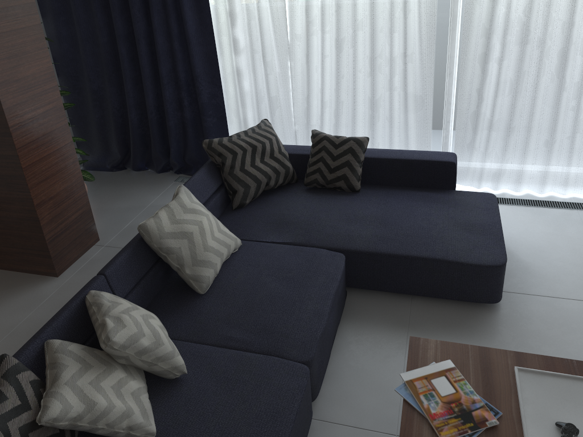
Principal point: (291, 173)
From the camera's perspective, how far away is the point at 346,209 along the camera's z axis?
3149mm

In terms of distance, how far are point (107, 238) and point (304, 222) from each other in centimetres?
158

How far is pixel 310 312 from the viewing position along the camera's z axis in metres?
2.36

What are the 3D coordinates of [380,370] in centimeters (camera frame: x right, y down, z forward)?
(43, 94, 241)

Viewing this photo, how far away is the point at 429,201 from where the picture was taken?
321 cm

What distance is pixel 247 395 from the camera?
76.6 inches

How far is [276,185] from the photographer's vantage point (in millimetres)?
3441

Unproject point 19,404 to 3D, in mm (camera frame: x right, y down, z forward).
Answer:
(-866, 733, 1598)

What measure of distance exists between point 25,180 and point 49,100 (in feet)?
1.70

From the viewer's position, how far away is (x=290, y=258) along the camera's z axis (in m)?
2.76

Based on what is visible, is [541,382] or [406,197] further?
[406,197]

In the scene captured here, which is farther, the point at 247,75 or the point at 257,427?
the point at 247,75

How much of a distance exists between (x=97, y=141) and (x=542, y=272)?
3.91m

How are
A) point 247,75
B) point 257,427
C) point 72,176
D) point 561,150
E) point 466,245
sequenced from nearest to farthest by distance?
point 257,427 → point 466,245 → point 72,176 → point 561,150 → point 247,75

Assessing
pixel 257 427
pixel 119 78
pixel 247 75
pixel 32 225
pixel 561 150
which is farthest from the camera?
pixel 119 78

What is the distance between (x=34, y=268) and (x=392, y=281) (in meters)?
2.31

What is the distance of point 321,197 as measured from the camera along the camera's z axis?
3.34 m

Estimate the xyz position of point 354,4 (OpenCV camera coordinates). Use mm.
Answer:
(464, -1234, 3673)

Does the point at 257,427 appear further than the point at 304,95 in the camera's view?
No

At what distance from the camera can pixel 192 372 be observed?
6.78 ft

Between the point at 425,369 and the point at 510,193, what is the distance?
2357 mm

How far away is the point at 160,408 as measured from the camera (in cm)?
190

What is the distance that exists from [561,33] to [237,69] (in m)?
2.37
